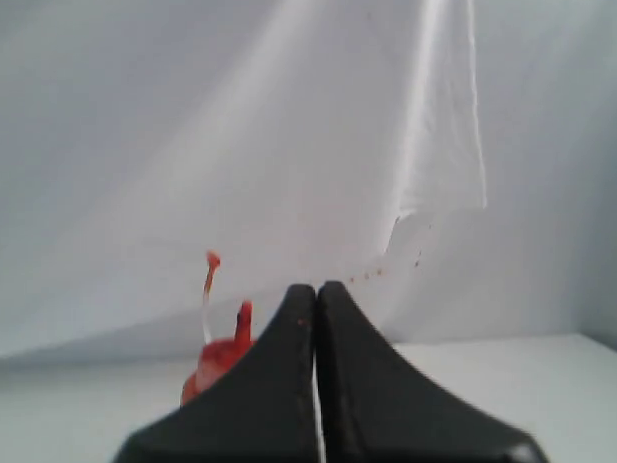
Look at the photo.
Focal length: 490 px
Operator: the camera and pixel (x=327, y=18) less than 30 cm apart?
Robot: no
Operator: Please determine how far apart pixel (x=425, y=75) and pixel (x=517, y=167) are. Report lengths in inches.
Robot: 8.7 in
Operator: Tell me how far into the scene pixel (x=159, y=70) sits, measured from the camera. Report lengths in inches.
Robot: 20.0 in
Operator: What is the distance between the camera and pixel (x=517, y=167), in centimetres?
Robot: 73.8 cm
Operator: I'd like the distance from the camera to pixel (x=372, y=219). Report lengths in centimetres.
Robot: 65.2 cm
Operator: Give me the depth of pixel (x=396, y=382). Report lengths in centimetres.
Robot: 7.6 cm
